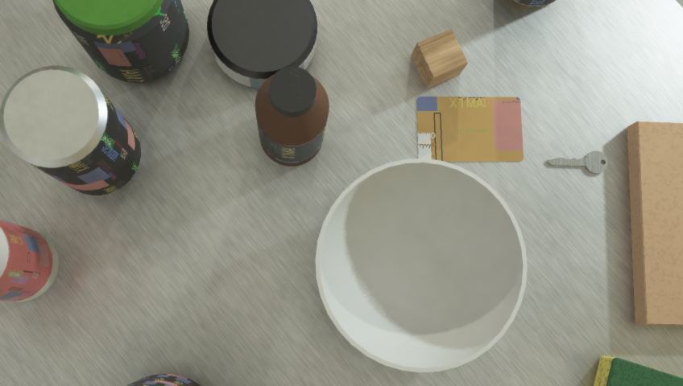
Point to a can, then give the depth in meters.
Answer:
(261, 37), 0.581 meters

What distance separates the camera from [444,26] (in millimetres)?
631

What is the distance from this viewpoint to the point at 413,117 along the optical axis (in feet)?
2.022

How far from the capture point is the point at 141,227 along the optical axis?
0.587 m

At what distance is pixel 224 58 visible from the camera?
57.8 centimetres

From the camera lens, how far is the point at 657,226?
0.596 m

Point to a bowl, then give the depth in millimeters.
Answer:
(421, 265), 594 millimeters

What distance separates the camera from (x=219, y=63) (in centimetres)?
59.5

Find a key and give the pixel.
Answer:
[585, 162]

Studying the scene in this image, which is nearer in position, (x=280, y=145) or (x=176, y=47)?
(x=280, y=145)

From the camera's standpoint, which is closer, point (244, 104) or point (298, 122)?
point (298, 122)

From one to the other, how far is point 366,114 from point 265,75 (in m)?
0.089

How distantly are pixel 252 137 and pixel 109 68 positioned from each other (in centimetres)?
11.9

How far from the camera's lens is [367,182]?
1.821ft

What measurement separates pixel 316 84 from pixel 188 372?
0.239 m

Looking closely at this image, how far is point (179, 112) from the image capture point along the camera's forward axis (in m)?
0.603

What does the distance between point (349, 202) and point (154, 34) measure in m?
0.181

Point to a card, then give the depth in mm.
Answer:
(469, 129), 617 mm

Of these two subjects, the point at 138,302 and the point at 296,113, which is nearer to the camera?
the point at 296,113

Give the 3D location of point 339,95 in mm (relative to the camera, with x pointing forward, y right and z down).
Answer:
(615, -2, -79)

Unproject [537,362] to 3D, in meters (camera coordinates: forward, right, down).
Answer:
(0.593, 0.153, 0.132)
